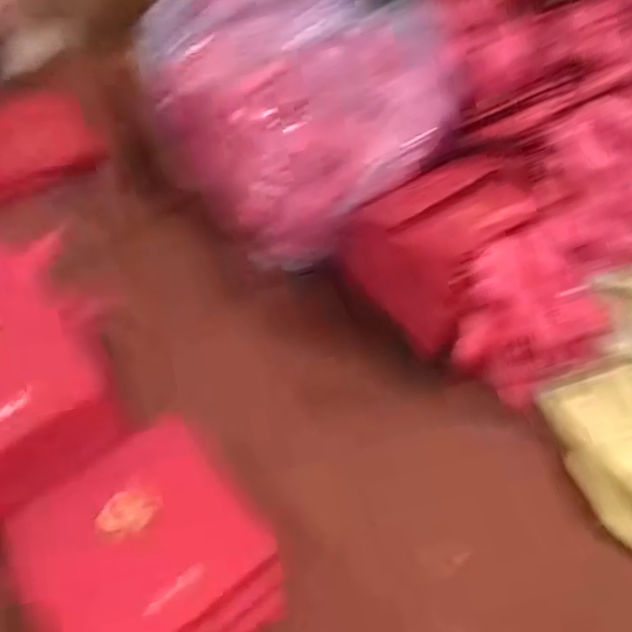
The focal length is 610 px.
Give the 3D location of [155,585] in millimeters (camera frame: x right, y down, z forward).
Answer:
(-109, 182, 415)

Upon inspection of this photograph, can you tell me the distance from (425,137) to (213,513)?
41.4 cm

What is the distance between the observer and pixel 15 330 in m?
0.47

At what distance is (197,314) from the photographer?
0.61m

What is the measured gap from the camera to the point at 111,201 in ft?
2.27

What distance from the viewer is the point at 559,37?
0.80m

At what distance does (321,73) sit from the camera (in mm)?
613

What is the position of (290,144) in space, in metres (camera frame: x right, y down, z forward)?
(-0.026, -0.173, 0.619)

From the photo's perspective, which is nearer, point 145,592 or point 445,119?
point 145,592

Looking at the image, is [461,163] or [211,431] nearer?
[211,431]

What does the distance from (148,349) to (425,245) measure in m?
0.30

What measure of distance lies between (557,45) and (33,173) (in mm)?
668

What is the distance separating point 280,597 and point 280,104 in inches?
17.62

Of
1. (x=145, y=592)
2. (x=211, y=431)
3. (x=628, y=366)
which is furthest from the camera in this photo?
(x=628, y=366)

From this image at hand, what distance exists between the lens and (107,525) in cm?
42.2

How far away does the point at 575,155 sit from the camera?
2.282 ft

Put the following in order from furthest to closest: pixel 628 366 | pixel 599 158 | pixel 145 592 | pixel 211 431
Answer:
pixel 599 158, pixel 628 366, pixel 211 431, pixel 145 592

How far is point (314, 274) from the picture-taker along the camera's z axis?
651 millimetres

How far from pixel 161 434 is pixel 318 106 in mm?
352

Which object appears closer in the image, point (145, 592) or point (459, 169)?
point (145, 592)

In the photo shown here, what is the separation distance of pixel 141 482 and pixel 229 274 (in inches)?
10.21

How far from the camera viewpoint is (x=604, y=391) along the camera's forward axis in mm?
568

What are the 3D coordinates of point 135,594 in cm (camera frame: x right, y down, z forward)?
(-12.0, 18.5, 40.7)
